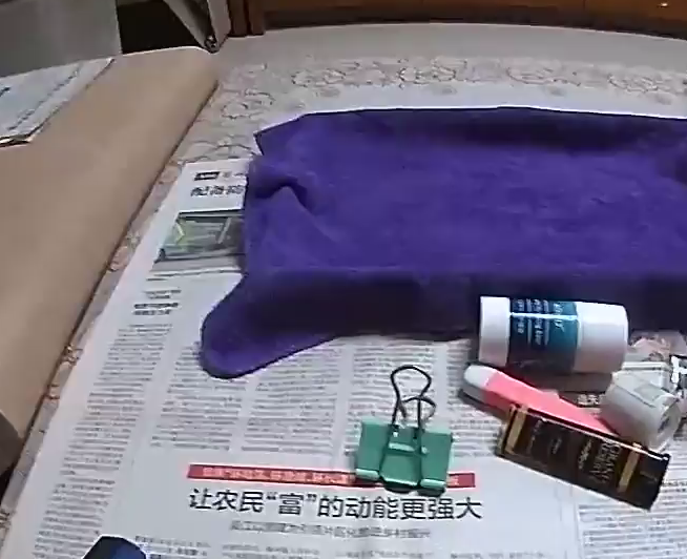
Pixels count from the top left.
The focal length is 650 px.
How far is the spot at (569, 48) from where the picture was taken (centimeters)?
189.8 centimeters.
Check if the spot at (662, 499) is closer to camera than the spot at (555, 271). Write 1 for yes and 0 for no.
1
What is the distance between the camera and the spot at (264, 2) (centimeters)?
210.9 centimeters.
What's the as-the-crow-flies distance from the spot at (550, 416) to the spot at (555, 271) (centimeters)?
8.5 centimeters.
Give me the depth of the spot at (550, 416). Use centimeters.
27.7 centimeters.
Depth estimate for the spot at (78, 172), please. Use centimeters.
46.1 centimeters.
